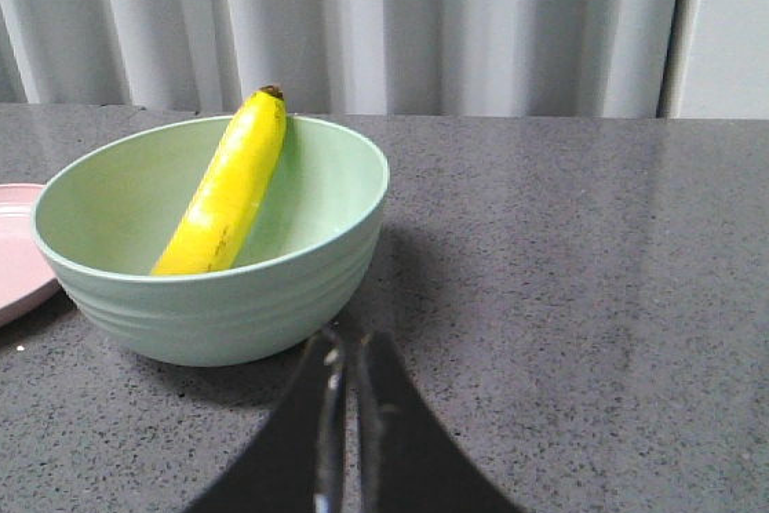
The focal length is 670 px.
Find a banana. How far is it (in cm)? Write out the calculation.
Pixel: (215, 225)
Opposite edges: (204, 175), (259, 204)
Size in the image = √((259 - 204)² + (204 - 175)²) = 62 px
Physical size ≈ 3.9 cm
Depth = focal length × physical size / size in the image = 670 × 3.9 / 62 = 42.1 cm
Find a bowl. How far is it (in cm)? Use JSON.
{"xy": [108, 211], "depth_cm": 42.6}
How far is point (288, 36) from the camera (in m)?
0.73
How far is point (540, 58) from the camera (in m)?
0.67
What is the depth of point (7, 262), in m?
0.49
